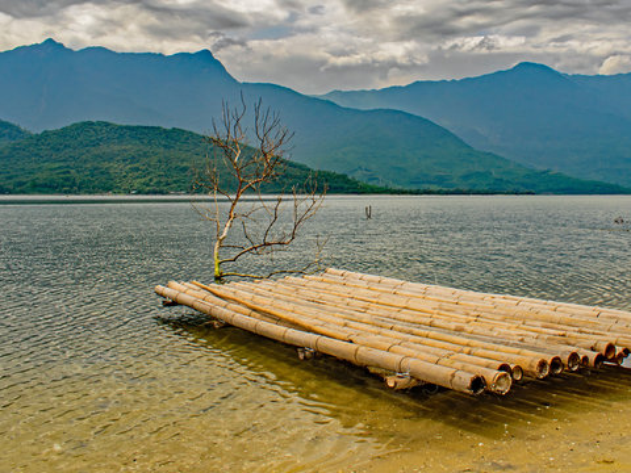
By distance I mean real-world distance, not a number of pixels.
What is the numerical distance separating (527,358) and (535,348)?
780 mm

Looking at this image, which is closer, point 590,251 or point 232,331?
point 232,331

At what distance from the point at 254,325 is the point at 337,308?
7.73ft

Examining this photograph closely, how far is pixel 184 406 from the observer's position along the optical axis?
35.7 ft

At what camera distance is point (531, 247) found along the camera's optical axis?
4098 cm

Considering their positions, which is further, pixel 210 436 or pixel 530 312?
pixel 530 312

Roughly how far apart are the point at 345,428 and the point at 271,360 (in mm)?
4617

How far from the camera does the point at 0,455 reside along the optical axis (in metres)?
9.08

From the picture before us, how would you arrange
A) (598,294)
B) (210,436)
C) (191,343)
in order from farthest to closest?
(598,294), (191,343), (210,436)

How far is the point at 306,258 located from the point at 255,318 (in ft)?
71.6

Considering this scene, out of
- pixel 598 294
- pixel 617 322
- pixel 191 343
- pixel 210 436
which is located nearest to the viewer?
pixel 210 436

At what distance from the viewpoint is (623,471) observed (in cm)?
723

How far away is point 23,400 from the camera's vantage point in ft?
37.4

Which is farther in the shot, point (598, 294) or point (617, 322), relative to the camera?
point (598, 294)

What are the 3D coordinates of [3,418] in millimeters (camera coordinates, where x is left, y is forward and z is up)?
(6051, 10499, -3538)

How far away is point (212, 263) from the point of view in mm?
32412

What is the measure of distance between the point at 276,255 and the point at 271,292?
1966 centimetres

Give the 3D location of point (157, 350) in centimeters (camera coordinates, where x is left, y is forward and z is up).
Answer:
(439, 1483, -317)

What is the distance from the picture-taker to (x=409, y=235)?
52811mm

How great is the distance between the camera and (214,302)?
55.9ft

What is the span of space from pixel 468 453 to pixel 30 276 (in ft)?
85.6

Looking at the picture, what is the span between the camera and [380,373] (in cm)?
1127

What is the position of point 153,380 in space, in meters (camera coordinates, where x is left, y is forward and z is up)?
(3.78, 12.45, -3.36)
